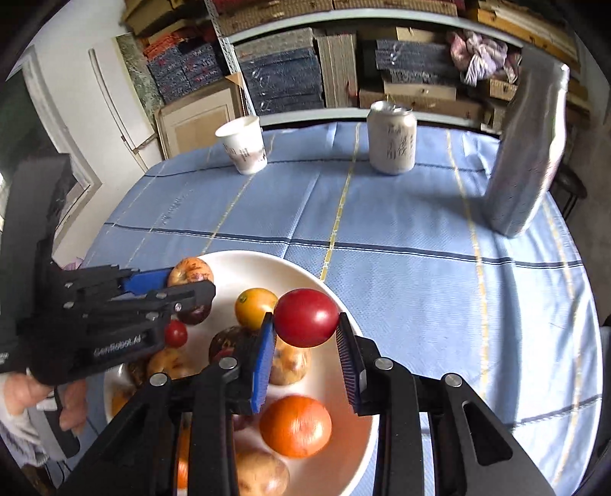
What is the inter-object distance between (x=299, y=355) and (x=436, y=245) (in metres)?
0.173

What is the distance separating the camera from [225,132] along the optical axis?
0.323 m

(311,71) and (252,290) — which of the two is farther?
(311,71)

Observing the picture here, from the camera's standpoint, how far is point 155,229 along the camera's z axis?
339 mm

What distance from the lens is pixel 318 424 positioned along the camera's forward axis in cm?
11.5

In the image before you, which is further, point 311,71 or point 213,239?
point 311,71

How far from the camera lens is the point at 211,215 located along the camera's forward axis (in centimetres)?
31.9

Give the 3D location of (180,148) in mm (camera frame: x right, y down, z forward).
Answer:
(-772, -681, 1170)

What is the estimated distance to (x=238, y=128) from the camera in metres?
0.334

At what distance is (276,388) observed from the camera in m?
0.163

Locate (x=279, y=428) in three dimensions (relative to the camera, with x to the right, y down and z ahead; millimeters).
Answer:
(-16, 99, 113)

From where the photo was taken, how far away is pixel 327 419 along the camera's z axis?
0.121 metres

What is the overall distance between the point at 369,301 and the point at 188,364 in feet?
0.538

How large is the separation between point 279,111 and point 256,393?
132.4 centimetres

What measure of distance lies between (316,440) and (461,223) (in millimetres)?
254

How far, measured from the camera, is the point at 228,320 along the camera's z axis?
0.204 m

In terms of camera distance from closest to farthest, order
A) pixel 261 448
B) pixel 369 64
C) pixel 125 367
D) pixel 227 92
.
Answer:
pixel 261 448 < pixel 125 367 < pixel 369 64 < pixel 227 92
